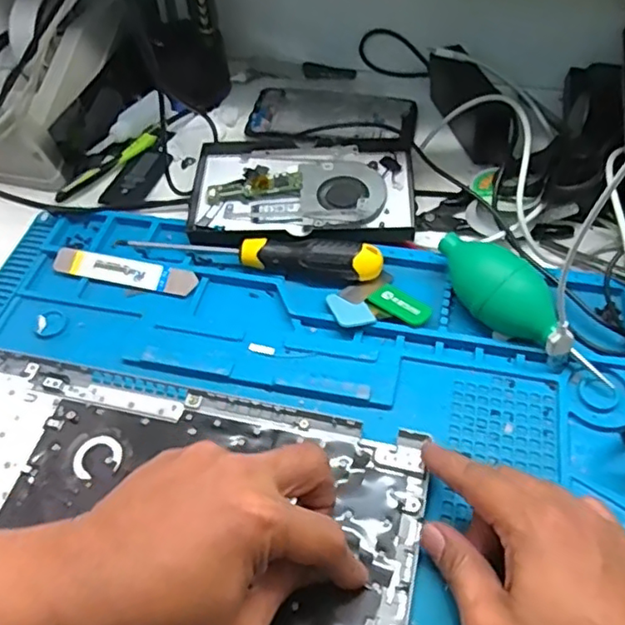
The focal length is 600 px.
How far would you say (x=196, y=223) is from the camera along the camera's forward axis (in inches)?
19.20

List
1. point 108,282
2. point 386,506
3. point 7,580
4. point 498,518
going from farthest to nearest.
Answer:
point 108,282
point 386,506
point 498,518
point 7,580

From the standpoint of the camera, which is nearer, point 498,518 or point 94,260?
point 498,518

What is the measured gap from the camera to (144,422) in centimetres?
39.5

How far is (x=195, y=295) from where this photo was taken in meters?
0.459

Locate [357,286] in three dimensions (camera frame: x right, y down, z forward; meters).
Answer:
(0.034, -0.020, 0.453)

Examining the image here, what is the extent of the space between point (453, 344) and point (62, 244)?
0.326 meters

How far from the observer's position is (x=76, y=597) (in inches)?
9.74

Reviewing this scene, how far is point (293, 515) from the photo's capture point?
0.272 metres

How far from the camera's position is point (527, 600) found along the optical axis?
0.816 feet

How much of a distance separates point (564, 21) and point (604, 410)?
37.3 cm

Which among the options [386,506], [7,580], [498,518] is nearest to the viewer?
[7,580]

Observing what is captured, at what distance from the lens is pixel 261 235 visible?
459 millimetres

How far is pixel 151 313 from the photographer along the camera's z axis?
17.75 inches

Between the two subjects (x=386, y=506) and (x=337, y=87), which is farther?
(x=337, y=87)

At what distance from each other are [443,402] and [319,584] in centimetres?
13.8

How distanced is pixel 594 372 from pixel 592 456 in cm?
5.6

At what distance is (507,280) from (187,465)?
0.238 m

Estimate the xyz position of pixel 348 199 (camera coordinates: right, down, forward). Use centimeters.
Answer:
(2.9, -9.3, 49.1)

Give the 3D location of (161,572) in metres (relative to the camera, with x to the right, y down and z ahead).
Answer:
(-0.063, 0.108, 0.251)

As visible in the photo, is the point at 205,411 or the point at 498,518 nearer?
the point at 498,518

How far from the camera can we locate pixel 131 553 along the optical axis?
0.846 ft

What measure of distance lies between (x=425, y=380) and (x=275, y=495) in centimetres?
16.4
